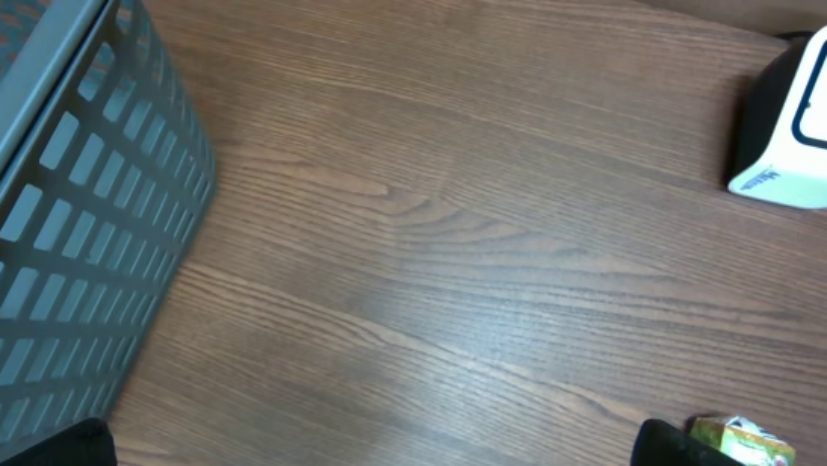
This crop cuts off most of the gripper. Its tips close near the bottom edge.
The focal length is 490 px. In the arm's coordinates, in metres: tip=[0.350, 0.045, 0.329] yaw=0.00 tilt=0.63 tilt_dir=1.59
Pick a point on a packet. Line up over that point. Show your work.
Packet: pixel (744, 444)
Where the gripper would land: (366, 381)
Offset right in the image ≈ 0.299 m
Offset up in the image ≈ -0.044 m
Image right, in the arm's axes = (cos(yaw), sin(yaw)) = (cos(0.00), sin(0.00)) = (1.000, 0.000)
Image up, in the arm's axes = (-sin(yaw), cos(yaw)) = (0.000, 1.000)
Move = offset right × image right + offset up × image up = 0.299 × (1.000, 0.000) + (-0.044) × (0.000, 1.000) = (0.299, -0.044) m
Target = tip + move = (0.350, 0.045) + (0.299, -0.044) = (0.649, 0.001) m
Length of the move = √(0.299² + (-0.044)²) = 0.302 m
Lined up before the move (within 0.02 m)? 0.302 ≥ 0.02, so no
